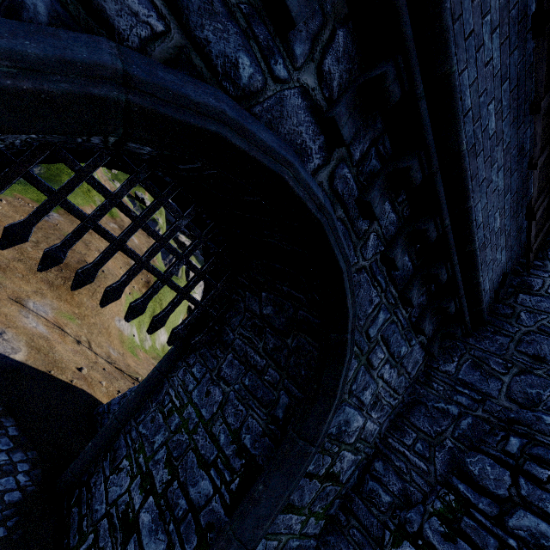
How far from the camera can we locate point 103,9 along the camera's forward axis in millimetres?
1555

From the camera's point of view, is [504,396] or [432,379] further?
[432,379]

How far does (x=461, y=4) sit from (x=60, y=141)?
4.70m

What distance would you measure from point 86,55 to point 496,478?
22.1 feet

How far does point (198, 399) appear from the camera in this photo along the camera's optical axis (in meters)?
5.60

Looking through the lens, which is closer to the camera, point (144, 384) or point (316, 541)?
point (316, 541)

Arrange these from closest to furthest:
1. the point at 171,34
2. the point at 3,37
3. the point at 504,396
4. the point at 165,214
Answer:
1. the point at 3,37
2. the point at 171,34
3. the point at 504,396
4. the point at 165,214

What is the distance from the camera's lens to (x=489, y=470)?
436 cm

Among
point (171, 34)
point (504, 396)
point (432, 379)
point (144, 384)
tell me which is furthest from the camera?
point (144, 384)

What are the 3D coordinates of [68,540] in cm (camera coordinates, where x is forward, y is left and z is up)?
(519, 390, -502)

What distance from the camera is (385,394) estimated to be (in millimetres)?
5160

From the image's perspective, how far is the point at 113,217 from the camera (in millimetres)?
34406

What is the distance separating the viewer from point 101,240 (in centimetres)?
2556

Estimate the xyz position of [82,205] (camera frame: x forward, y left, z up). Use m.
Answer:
(28.19, 19.78, 7.09)

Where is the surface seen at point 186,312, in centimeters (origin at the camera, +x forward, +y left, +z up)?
(3853, 1246, -524)

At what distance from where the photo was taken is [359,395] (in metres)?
4.58

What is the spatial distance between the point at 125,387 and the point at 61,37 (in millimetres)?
14370

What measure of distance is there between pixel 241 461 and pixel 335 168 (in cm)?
444

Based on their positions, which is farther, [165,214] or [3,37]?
[165,214]

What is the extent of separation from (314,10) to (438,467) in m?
6.75

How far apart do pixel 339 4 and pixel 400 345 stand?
4767 mm

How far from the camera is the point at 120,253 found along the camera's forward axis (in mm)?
26828

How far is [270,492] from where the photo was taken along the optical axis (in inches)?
143
